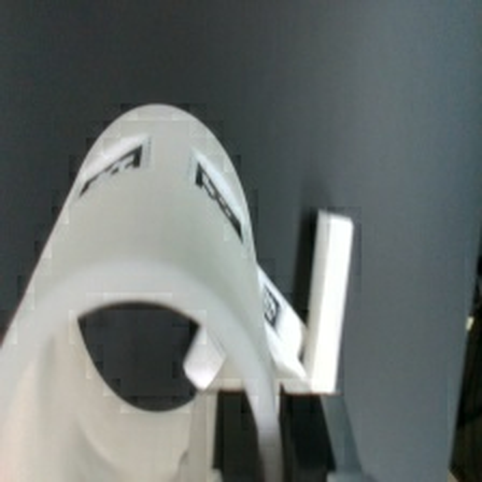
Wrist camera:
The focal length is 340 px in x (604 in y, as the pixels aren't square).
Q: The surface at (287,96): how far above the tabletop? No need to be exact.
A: 0 centimetres
